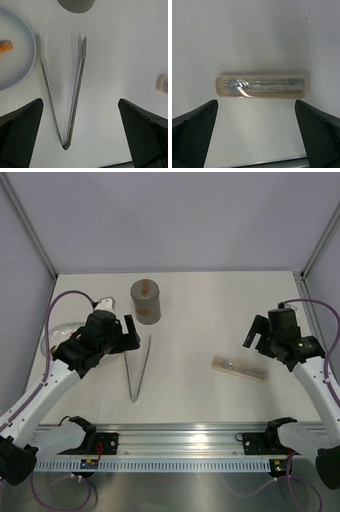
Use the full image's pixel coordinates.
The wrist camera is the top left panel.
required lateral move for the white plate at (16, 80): left
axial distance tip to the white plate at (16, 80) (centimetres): 11
